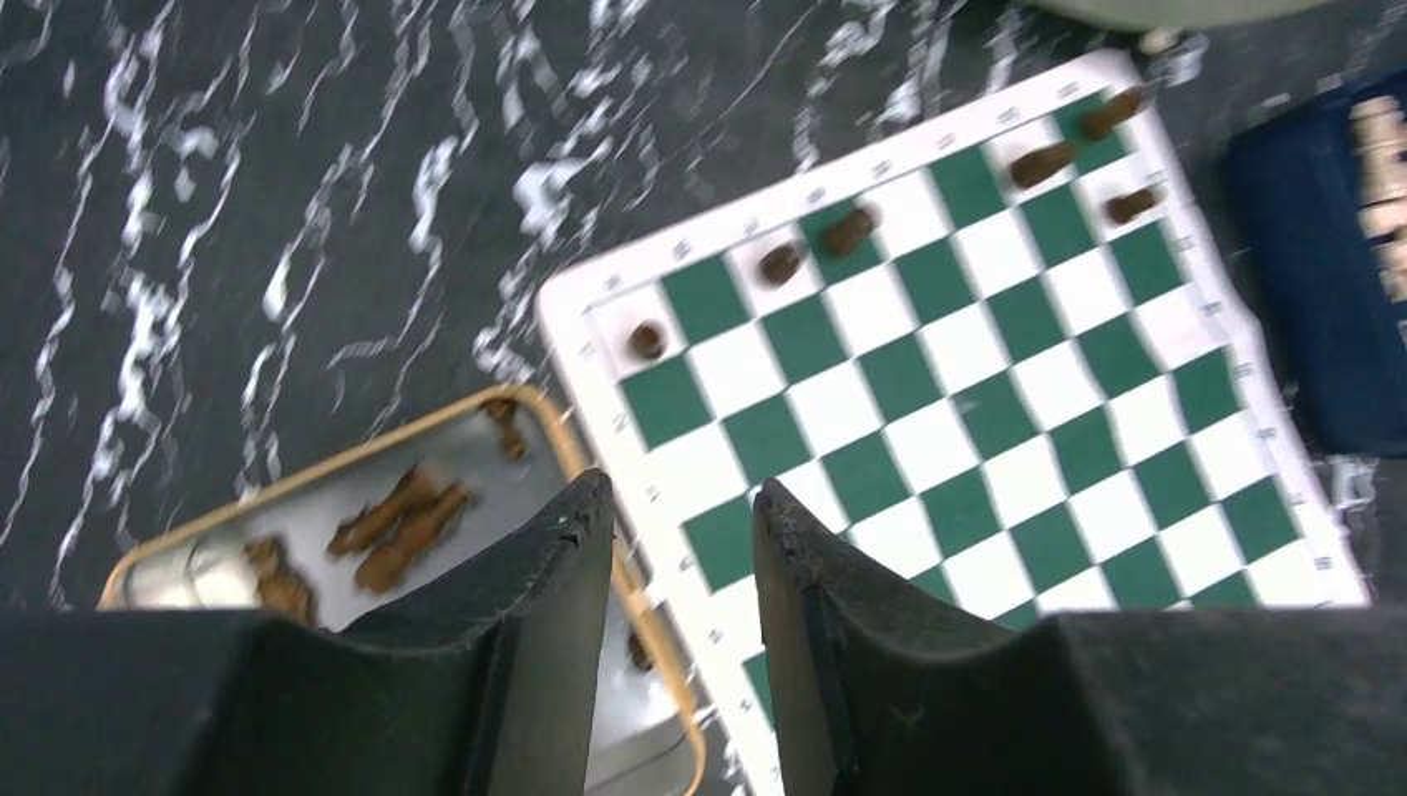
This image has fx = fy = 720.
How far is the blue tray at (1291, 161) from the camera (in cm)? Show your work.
Actual size ~ 16.6 cm
Edge pixels: (1314, 100), (1314, 430)
Size in pixels = 430 - 100 = 330 px
Depth = focal length * actual size / size in pixels = 720 * 16.6 / 330 = 36.2 cm
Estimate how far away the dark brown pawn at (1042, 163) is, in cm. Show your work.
Actual size ~ 3.0 cm
Edge pixels: (1013, 178), (1072, 148)
Size in pixels = sqrt((1072 - 1013)**2 + (178 - 148)**2) = 66 px
Depth = focal length * actual size / size in pixels = 720 * 3.0 / 66 = 32.7 cm
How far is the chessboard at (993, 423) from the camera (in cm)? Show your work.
Actual size ~ 34.0 cm
Edge pixels: (648, 565), (1251, 317)
Size in pixels = sqrt((1251 - 648)**2 + (565 - 317)**2) = 652 px
Depth = focal length * actual size / size in pixels = 720 * 34.0 / 652 = 37.5 cm
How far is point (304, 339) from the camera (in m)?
0.330
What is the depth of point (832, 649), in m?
0.069
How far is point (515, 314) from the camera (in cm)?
33.9
